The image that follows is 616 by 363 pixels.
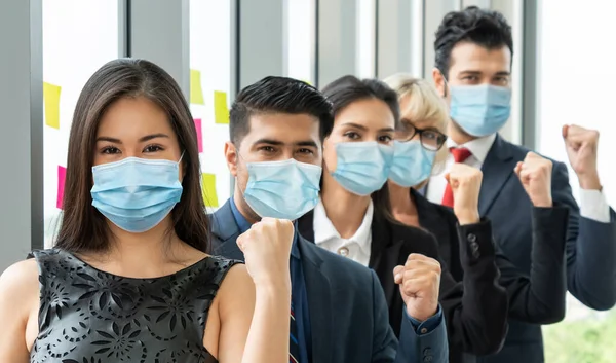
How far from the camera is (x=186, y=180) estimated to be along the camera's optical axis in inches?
86.5

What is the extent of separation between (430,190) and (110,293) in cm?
186

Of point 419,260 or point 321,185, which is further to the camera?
point 321,185

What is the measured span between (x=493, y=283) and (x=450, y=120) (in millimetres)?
836

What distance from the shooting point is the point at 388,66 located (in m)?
4.83

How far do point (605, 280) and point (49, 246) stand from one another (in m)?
1.92

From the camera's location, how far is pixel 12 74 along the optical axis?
247 centimetres

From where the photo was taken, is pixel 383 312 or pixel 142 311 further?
pixel 383 312

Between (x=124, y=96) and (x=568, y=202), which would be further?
(x=568, y=202)

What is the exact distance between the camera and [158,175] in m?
2.09

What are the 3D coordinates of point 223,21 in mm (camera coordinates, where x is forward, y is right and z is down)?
(3525, -293, -555)

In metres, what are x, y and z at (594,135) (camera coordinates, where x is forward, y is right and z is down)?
(3.58, 1.01, -0.16)

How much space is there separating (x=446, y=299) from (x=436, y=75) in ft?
3.37

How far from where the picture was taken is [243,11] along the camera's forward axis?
3.58 meters

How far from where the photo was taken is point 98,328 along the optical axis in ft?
6.64

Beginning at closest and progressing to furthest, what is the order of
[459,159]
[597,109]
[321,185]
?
[321,185] < [459,159] < [597,109]

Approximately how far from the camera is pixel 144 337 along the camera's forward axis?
2031mm

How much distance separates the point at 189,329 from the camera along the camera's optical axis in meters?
2.05

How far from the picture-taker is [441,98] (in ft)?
12.4

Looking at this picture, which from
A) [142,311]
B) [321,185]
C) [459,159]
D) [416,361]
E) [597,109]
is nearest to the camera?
[142,311]

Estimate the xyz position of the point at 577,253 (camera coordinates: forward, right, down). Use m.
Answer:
(3.55, 0.94, 0.25)

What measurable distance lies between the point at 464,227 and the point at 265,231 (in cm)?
136

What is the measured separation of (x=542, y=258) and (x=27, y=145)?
67.3 inches
